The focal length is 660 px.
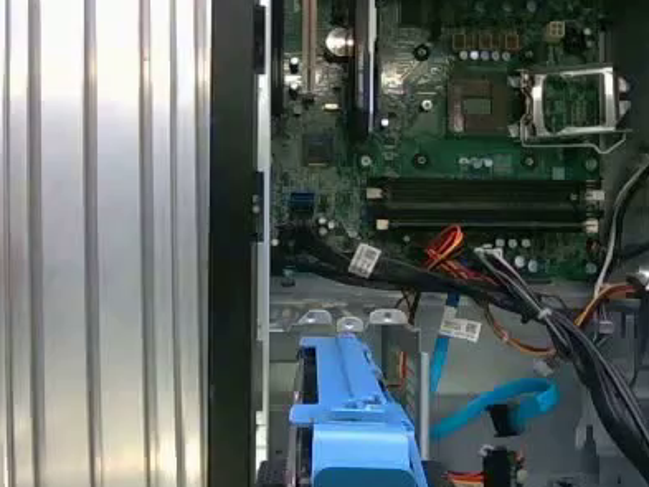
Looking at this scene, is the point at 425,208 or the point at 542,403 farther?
the point at 425,208

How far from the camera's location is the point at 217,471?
0.943ft

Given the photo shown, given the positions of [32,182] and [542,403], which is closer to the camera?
[542,403]

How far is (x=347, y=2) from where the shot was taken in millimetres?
444

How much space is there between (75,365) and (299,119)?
0.234m

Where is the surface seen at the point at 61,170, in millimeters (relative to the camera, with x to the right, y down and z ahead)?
(-187, -52, 459)

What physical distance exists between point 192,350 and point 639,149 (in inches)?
13.69

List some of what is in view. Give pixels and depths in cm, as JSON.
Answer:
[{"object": "disk", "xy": [360, 448], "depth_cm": 11.5}]

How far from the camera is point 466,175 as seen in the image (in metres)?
0.454

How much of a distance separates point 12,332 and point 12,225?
0.249 ft

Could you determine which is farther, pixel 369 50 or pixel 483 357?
pixel 483 357

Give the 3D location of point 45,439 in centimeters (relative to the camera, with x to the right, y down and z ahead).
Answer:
(-19.7, 13.9, 45.6)

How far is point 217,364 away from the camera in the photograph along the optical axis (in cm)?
28.8

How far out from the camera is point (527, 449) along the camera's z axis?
1.542 feet

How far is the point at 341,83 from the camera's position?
44.8cm

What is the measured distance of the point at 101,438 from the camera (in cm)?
46.0

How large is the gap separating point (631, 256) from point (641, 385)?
0.105 metres

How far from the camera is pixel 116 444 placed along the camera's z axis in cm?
45.9
